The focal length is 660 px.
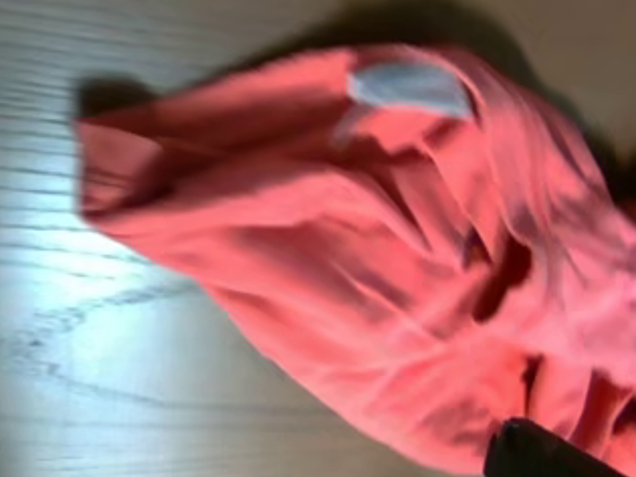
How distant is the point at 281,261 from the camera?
0.730 feet

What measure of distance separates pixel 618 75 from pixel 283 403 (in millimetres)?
197

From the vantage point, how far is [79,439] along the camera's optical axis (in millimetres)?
277

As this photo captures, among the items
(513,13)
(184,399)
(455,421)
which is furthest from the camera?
(455,421)

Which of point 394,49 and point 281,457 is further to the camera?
point 281,457

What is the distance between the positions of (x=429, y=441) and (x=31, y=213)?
0.213 meters

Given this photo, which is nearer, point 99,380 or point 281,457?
point 99,380

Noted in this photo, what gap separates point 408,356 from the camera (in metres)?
0.264

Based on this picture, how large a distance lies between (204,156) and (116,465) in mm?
167

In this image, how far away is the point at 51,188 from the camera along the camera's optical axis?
0.675 feet

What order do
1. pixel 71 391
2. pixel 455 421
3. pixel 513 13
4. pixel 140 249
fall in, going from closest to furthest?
pixel 140 249, pixel 513 13, pixel 71 391, pixel 455 421

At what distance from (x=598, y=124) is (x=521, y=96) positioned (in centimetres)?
7.1

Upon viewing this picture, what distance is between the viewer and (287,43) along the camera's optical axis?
0.208 metres

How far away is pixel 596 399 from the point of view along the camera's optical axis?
0.344 meters

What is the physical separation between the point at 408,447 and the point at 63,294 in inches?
7.08

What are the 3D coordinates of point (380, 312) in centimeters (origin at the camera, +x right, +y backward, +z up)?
(2.2, -24.6, -2.7)

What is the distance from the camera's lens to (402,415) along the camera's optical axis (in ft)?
0.993

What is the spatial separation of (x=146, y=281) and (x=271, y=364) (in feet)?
0.256

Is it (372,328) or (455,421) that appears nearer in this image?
(372,328)

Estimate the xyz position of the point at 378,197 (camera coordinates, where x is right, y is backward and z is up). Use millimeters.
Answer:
(19, -222, 14)

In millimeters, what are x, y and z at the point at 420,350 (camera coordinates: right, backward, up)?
(39, -265, -44)

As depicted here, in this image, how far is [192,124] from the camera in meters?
0.207

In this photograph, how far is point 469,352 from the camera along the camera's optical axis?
0.311 metres
